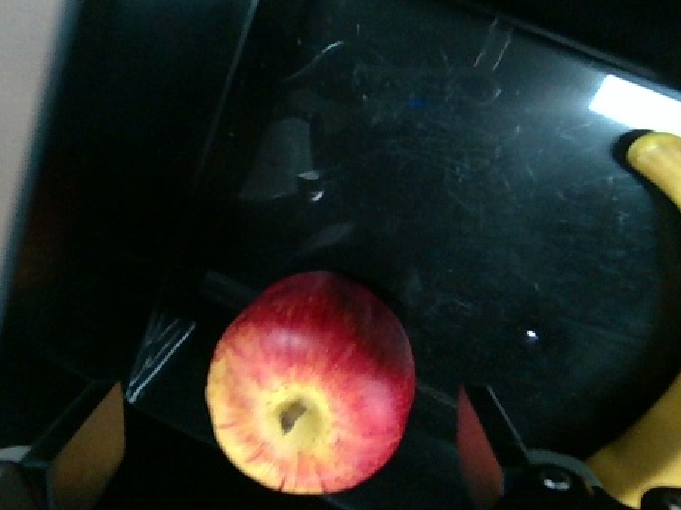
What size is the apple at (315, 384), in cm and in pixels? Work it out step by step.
Real size ~ 7.3 cm
Endpoints: (236, 465), (390, 310)
Size in pixels = sqrt((390 - 236)**2 + (465 - 310)**2) = 218 px
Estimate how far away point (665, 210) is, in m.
0.21
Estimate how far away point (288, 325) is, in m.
0.17
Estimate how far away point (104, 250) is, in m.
0.19
